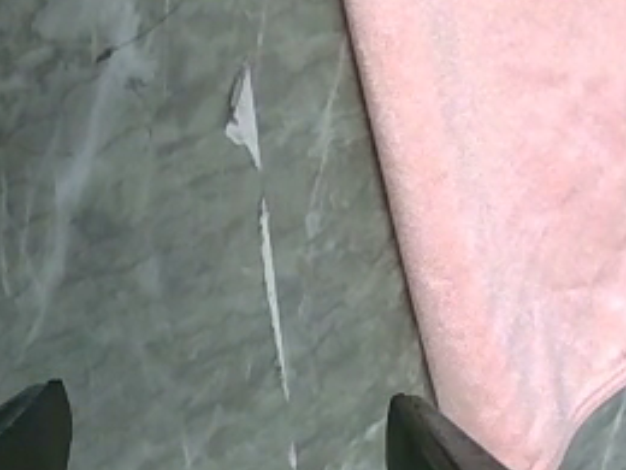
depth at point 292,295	278mm
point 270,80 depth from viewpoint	259mm
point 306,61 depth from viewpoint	265mm
